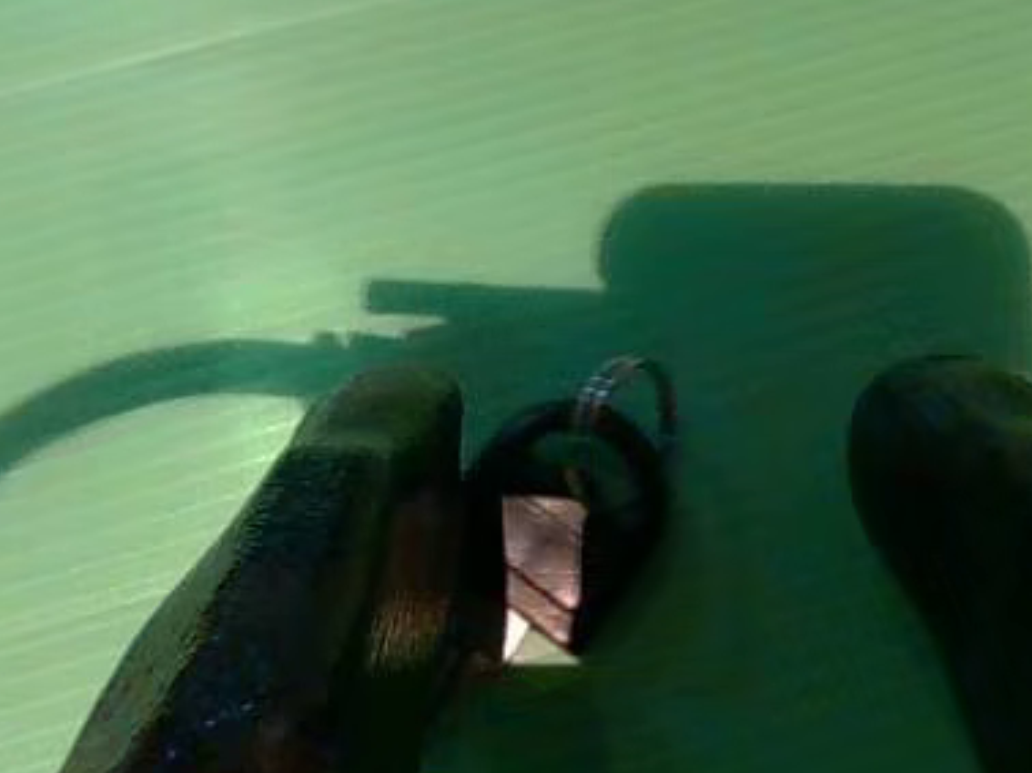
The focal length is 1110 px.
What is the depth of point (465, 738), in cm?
10.0
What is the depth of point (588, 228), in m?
0.117
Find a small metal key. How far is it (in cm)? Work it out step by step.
Pixel: (574, 476)
Opposite edges: (505, 591), (661, 370)
Size in the image = √((661 − 505)² + (591 − 370)²) = 271 px
Actual size ≈ 2.7 cm
Depth = focal length × actual size ÷ size in the image = 1110 × 2.7 ÷ 271 = 11.1 cm
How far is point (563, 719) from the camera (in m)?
0.100
